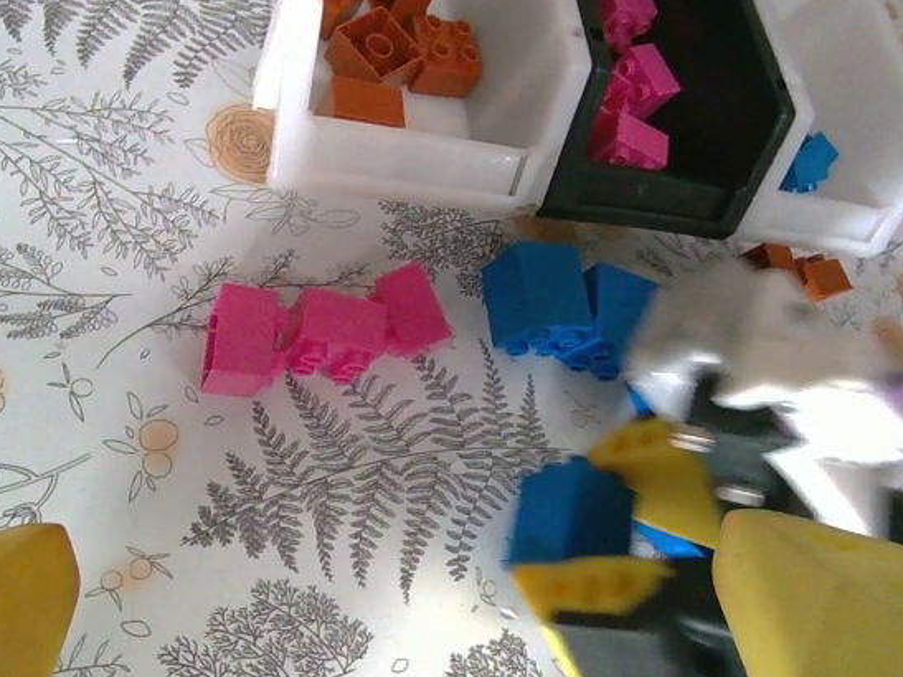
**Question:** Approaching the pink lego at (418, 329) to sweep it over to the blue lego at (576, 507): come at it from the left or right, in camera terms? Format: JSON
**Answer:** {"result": "left"}

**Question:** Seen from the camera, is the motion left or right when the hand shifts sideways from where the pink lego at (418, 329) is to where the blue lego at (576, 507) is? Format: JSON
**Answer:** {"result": "right"}

